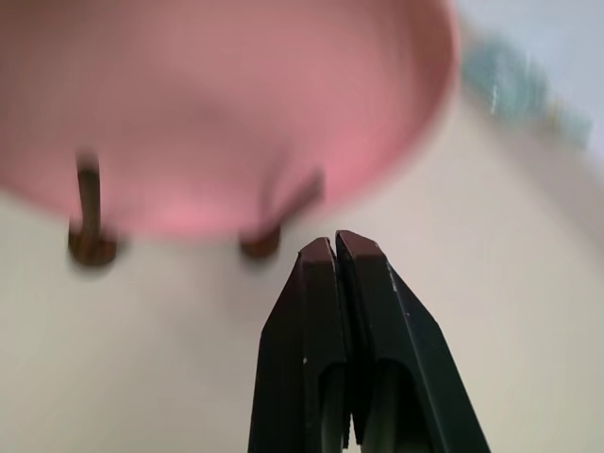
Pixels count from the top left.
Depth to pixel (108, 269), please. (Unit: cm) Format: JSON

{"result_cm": 22.8}

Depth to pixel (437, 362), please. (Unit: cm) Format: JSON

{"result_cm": 6.2}

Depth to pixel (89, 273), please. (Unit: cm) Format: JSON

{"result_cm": 22.2}

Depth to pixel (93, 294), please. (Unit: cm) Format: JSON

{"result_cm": 21.9}

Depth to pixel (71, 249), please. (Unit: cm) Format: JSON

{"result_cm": 21.9}

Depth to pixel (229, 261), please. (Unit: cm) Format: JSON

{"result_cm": 26.7}

